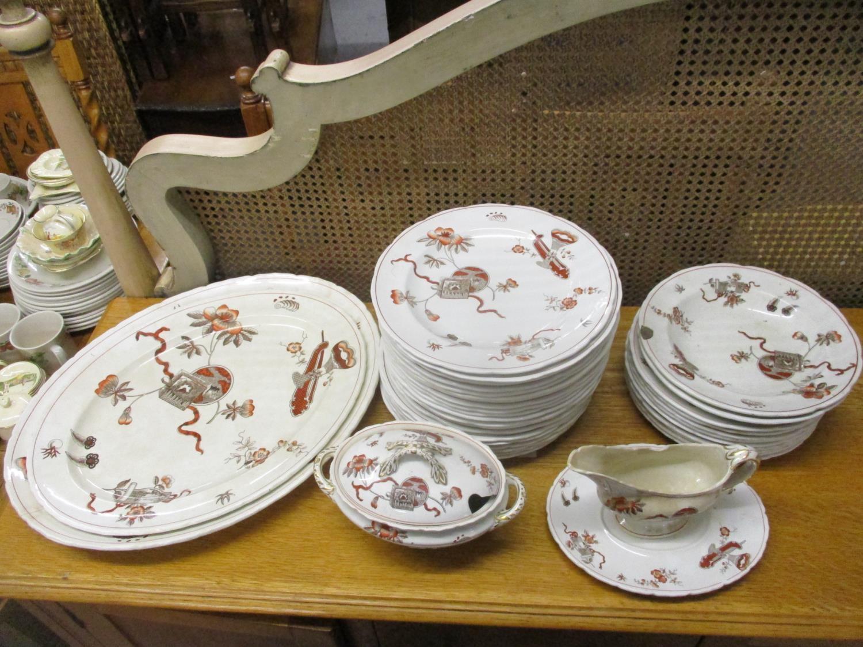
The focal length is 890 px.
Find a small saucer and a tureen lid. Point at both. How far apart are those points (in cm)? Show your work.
Small saucer: at (664, 555), depth ≈ 84.4 cm
Tureen lid: at (419, 475), depth ≈ 84.1 cm
Difference across the image ≈ 24.6 cm
Depth difference = 84.4 - 84.1 = 0.3 cm
Total distance = √(difference across the image² + depth difference²) = √(24.6² + 0.3²) = 24.6 cm
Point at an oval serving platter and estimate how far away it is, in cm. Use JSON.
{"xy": [197, 405], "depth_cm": 99.6}
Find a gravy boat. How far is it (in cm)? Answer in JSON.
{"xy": [662, 481], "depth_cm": 86.1}
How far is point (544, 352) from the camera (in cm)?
84.0
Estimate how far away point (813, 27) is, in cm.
87.0
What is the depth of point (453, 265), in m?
0.956
